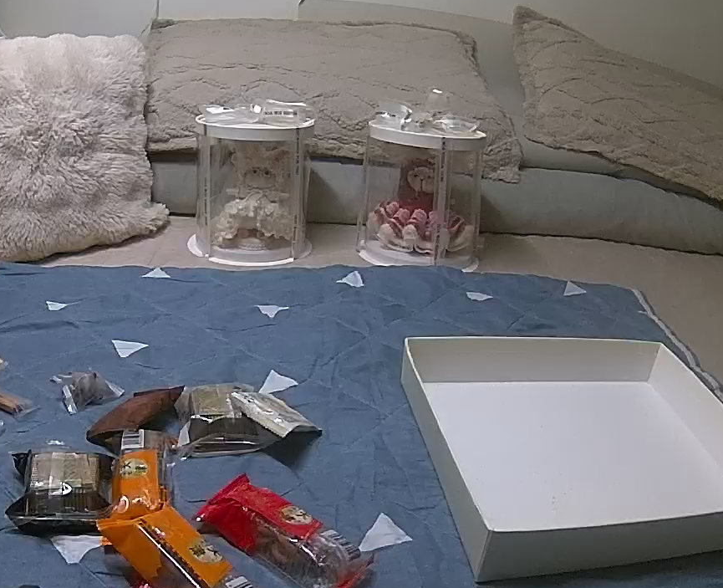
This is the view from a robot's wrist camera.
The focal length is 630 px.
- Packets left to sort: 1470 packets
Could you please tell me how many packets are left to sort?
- There are 1470 packets left to sort.
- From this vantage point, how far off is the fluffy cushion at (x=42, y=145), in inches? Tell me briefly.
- Close to 32.6 inches.
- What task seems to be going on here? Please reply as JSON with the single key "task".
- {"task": "possibly sorting or packing wrapped items into an open box"}
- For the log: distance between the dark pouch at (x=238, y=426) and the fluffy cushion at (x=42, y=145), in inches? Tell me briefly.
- Just about 23.0 inches.
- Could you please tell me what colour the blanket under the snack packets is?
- Blue with white triangles
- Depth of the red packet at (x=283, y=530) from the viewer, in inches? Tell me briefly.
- Roughly 15.8 inches from the viewpoint.
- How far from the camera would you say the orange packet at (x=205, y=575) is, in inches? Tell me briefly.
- Somewhere near 13.4 inches.
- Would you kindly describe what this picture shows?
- Several wrapped packets and an open, empty box lie on a patterned blanket, with two clear cylindrical cases holding plush-like figures and some cushions behind them.
